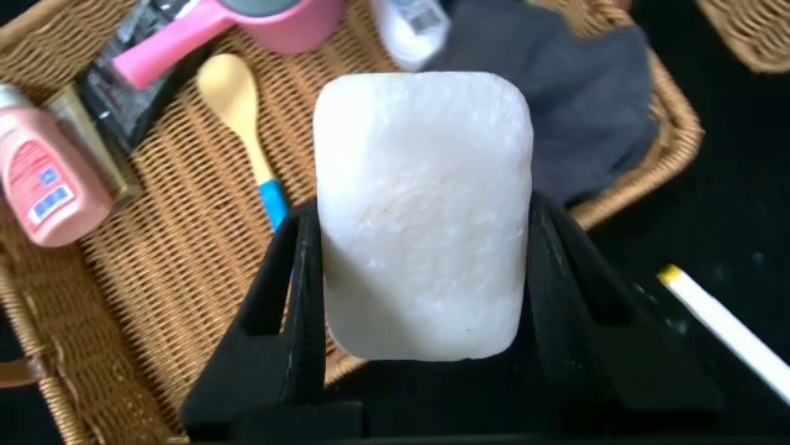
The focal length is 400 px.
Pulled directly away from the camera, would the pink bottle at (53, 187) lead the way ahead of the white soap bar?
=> yes
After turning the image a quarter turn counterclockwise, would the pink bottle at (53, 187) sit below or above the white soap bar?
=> below
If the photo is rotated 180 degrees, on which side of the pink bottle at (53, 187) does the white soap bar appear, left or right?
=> left
